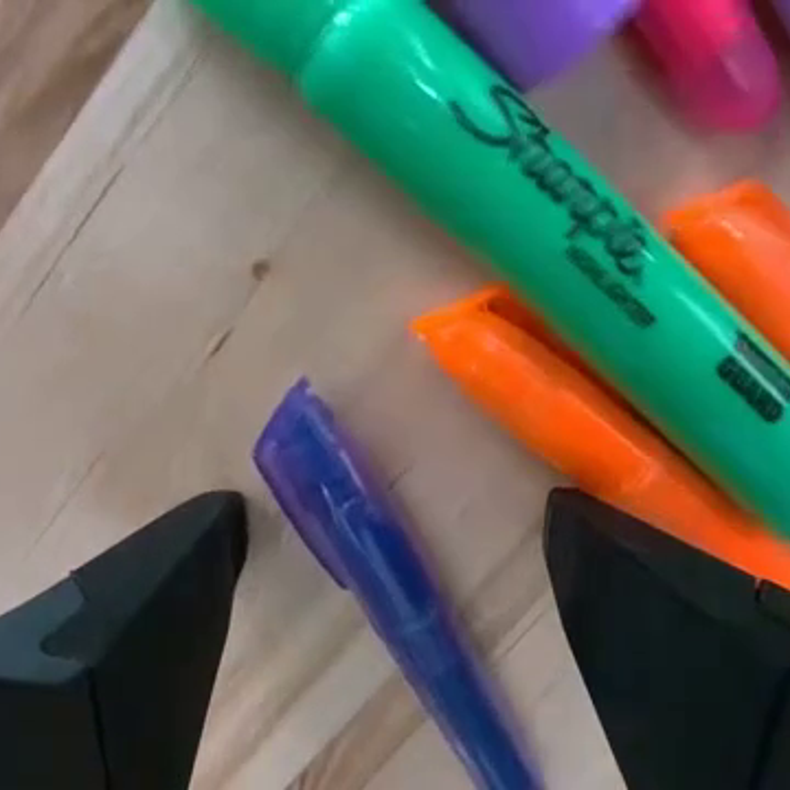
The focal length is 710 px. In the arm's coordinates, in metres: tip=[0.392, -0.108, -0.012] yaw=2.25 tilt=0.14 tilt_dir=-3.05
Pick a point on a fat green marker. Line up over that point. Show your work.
Fat green marker: pixel (595, 242)
Going straight down, the gripper lands at: (405, 526)
Offset right in the image ≈ 0.015 m
Offset up in the image ≈ 0.043 m
Image right, in the arm's axes = (cos(yaw), sin(yaw)) = (cos(2.25), sin(2.25)) = (-0.628, 0.778)
Image up, in the arm's axes = (-sin(yaw), cos(yaw)) = (-0.778, -0.628)
Move = offset right × image right + offset up × image up = 0.015 × (-0.628, 0.778) + 0.043 × (-0.778, -0.628) = (-0.043, -0.015) m
Target = tip + move = (0.392, -0.108) + (-0.043, -0.015) = (0.349, -0.123) m
Distance to move = √((-0.043)² + (-0.015)²) = 0.046 m
Lined up before moving (within 0.02 m)? 0.046 ≥ 0.02, so no
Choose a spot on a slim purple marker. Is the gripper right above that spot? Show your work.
Slim purple marker: pixel (378, 582)
Going straight down, the gripper lands at: (405, 526)
Offset right in the image ≈ -0.006 m
Offset up in the image ≈ 0.000 m
Image right, in the arm's axes = (cos(yaw), sin(yaw)) = (cos(2.25), sin(2.25)) = (-0.628, 0.778)
Image up, in the arm's axes = (-sin(yaw), cos(yaw)) = (-0.778, -0.628)
Move = offset right × image right + offset up × image up = -0.006 × (-0.628, 0.778) + 0.000 × (-0.778, -0.628) = (0.004, -0.005) m
Target = tip + move = (0.392, -0.108) + (0.004, -0.005) = (0.396, -0.113) m
Distance to move = √(0.004² + (-0.005)²) = 0.006 m
Lined up (within 0.02 m)? 0.006 < 0.02, so yes
